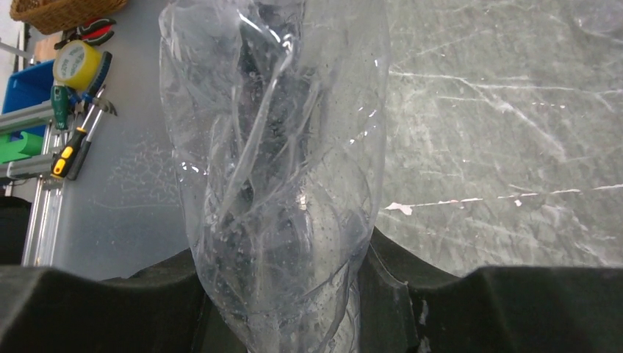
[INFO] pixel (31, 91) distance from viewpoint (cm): 138.8
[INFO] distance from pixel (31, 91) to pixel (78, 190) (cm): 119.2
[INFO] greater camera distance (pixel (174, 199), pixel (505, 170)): pixel (174, 199)
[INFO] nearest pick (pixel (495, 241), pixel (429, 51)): pixel (495, 241)
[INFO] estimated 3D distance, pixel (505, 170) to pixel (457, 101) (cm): 10.7
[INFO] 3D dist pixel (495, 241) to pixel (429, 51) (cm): 26.7
